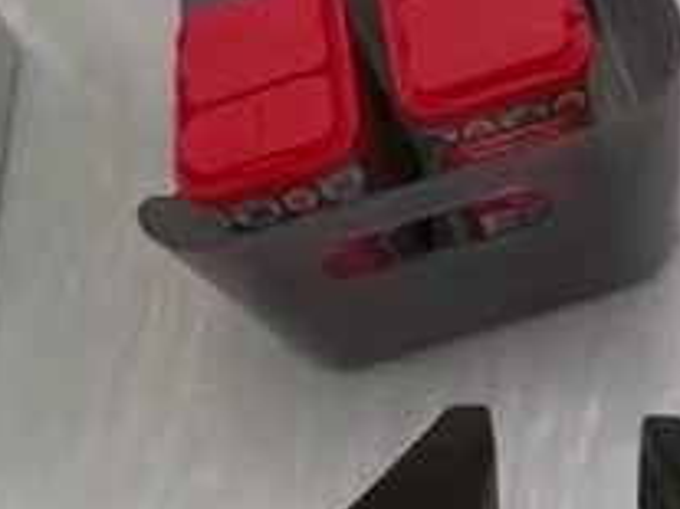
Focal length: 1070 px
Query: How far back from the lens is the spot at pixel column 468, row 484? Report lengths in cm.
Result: Along the camera's viewing axis, the spot at pixel column 468, row 484 is 8.4 cm out.
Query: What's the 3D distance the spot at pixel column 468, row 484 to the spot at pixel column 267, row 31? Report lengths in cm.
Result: The distance from the spot at pixel column 468, row 484 to the spot at pixel column 267, row 31 is 21.3 cm.
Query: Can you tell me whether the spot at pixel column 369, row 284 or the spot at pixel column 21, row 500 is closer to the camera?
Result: Weighing the spot at pixel column 369, row 284 against the spot at pixel column 21, row 500 for camera distance, the nearer is the spot at pixel column 369, row 284.
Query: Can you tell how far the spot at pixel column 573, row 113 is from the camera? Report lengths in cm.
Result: In camera coordinates, the spot at pixel column 573, row 113 has a depth of 25.4 cm.
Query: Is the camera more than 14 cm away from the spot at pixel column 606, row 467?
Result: Yep.
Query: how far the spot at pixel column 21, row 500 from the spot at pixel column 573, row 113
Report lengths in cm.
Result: A string stretched from the spot at pixel column 21, row 500 to the spot at pixel column 573, row 113 would measure 21.0 cm.
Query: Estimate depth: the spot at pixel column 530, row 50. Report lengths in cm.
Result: The distance from the camera to the spot at pixel column 530, row 50 is 24.5 cm.
